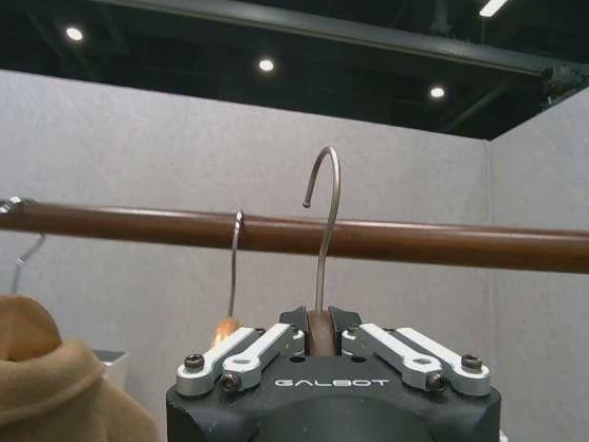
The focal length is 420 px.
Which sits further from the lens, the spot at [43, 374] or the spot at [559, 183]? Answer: The spot at [559, 183]
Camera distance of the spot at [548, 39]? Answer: 3.75 m
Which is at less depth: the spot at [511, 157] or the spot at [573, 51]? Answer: The spot at [511, 157]
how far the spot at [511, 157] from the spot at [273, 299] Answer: 1.26 m
